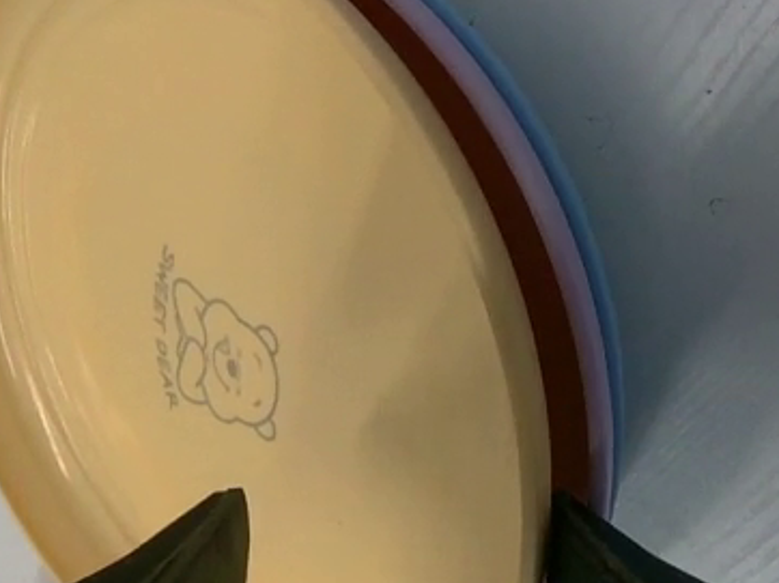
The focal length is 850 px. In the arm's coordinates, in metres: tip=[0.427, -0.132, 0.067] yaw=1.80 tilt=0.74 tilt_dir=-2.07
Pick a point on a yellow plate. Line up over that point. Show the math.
Yellow plate: pixel (209, 263)
Going straight down, the gripper lands at: (461, 433)
Gap right in the image ≈ -0.070 m
Gap up in the image ≈ 0.022 m
Image right, in the arm's axes = (cos(yaw), sin(yaw)) = (cos(1.80), sin(1.80)) = (-0.227, 0.974)
Image up, in the arm's axes = (-sin(yaw), cos(yaw)) = (-0.974, -0.227)
Move = gap right × image right + gap up × image up = -0.070 × (-0.227, 0.974) + 0.022 × (-0.974, -0.227) = (-0.006, -0.073) m
Target = tip + move = (0.427, -0.132) + (-0.006, -0.073) = (0.421, -0.205) m
Length of the move = √((-0.006)² + (-0.073)²) = 0.073 m
Lined up before the move (within 0.02 m)? 0.073 ≥ 0.02, so no
